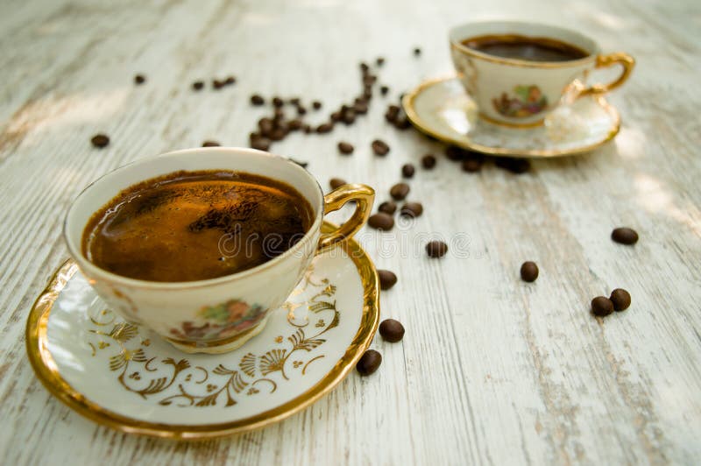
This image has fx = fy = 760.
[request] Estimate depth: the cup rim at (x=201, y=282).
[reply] Roughly 25.9 cm.
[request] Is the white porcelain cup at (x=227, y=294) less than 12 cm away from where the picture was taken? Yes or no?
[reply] no
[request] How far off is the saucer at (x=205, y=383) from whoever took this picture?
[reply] Somewhere near 28.4 cm.
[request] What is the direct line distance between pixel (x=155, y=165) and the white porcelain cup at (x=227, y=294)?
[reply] My estimate is 8.4 cm.
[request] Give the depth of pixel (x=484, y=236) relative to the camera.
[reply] 39.9 cm, roughly.
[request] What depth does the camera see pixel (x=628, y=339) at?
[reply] It's 32.8 cm away.
